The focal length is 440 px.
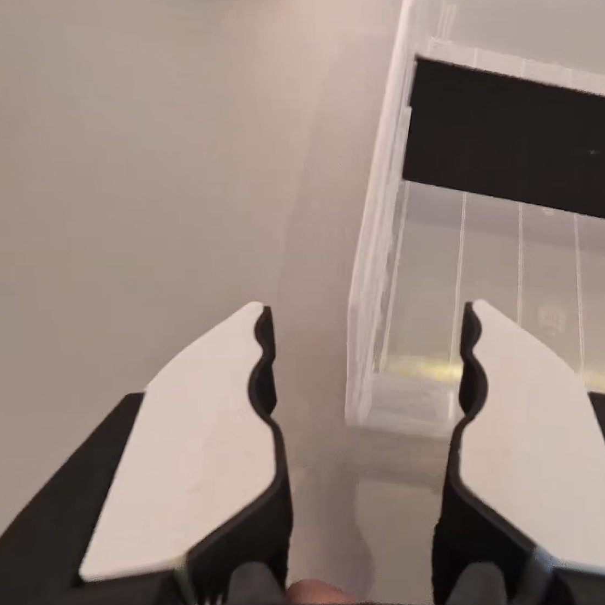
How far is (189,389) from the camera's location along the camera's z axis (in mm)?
95

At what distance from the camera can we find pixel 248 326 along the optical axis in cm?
11.4

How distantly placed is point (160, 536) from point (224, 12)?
349 millimetres

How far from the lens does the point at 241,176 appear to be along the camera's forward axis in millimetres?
266

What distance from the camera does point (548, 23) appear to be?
0.290 m

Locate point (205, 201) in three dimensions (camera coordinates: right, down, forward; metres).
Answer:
(-0.049, -0.053, 0.259)

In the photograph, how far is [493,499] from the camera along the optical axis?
0.205 feet

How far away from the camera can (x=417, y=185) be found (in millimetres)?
258

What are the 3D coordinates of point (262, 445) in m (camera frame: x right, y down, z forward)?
(-0.006, 0.026, 0.079)

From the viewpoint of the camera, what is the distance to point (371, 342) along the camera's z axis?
17.0 cm

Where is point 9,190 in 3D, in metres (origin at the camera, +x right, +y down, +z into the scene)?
(-0.149, -0.055, 0.265)

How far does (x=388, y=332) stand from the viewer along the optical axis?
21.9 centimetres

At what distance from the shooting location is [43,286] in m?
0.239
